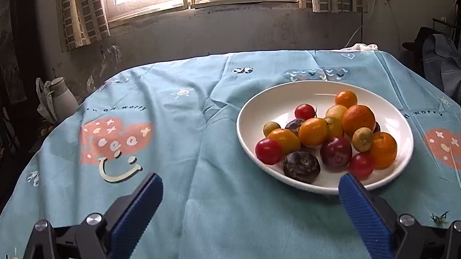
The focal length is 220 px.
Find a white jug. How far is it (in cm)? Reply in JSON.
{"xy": [62, 96], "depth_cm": 69.9}
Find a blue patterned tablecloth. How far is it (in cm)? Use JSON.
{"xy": [197, 135], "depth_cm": 32.7}
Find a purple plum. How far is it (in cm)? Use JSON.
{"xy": [336, 154], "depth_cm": 23.2}
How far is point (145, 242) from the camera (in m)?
0.178
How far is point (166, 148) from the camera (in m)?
0.302
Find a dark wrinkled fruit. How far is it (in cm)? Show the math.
Location: (301, 167)
Edge pixels: (283, 159), (320, 171)
Span in pixels = sqrt((320 - 283)^2 + (171 - 159)^2) = 39 px
Physical span ≈ 4.3 cm
Depth = focal length * physical span / span in pixels = 220 * 4.3 / 39 = 24.3 cm
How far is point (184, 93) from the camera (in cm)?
43.7
